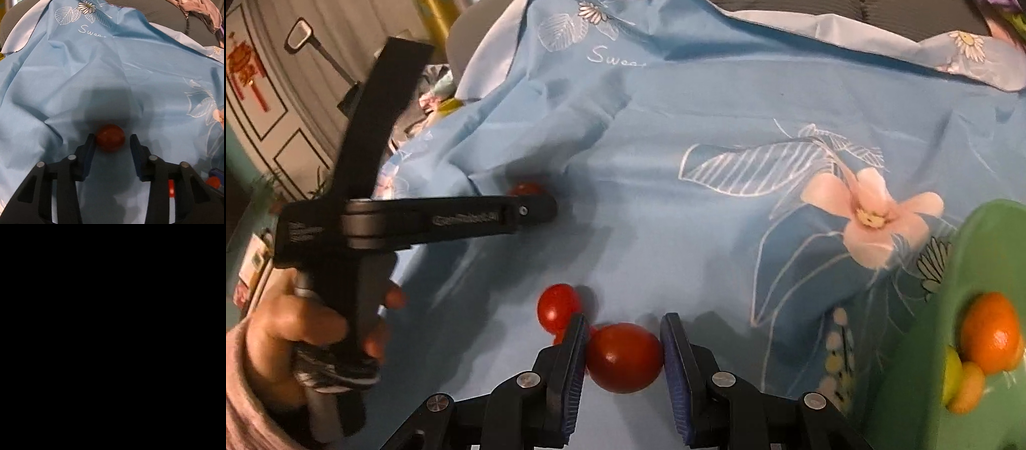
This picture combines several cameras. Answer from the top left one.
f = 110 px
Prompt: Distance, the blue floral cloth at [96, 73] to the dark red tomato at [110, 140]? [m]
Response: 0.090 m

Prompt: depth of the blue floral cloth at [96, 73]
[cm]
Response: 14.1 cm

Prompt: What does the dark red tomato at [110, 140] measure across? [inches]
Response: 1.1 in

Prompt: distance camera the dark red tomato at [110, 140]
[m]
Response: 0.103 m

